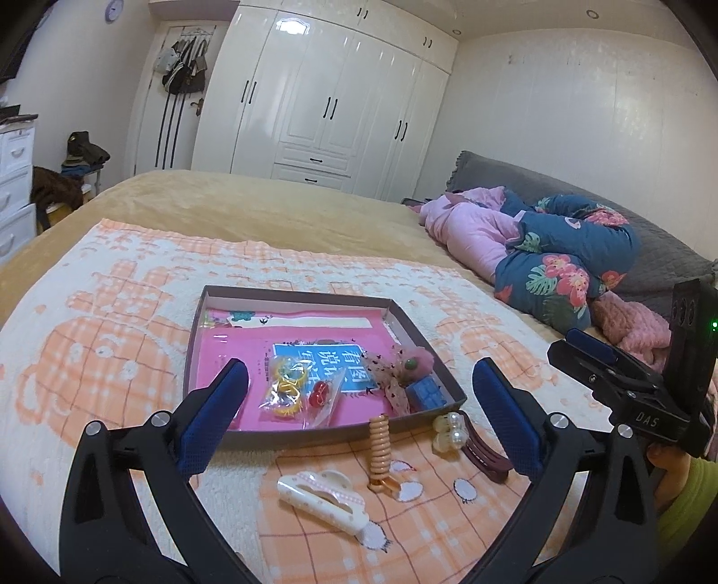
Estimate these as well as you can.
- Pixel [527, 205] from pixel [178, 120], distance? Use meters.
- 3.314m.
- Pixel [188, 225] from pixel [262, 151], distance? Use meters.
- 2.018m.
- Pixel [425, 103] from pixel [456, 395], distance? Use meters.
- 3.093m.
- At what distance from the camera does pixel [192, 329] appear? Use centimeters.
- 26.2cm.
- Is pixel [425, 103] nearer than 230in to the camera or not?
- Yes.
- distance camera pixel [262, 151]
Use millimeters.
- 2228mm.
